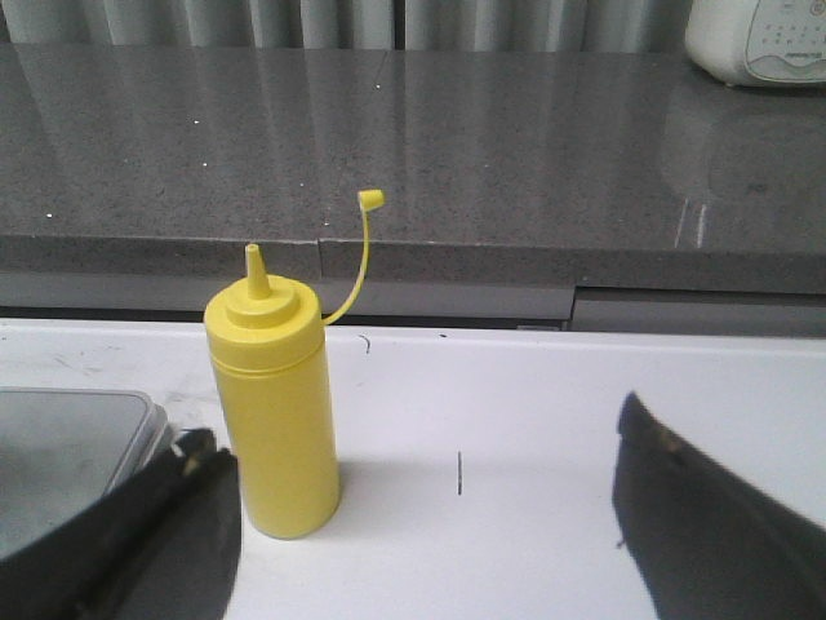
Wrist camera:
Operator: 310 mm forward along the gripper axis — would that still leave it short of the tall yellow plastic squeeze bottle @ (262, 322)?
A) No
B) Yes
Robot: A
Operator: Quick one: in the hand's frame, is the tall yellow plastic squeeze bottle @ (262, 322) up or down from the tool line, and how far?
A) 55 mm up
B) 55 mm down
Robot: B
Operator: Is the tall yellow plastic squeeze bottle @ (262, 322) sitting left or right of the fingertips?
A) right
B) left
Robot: B
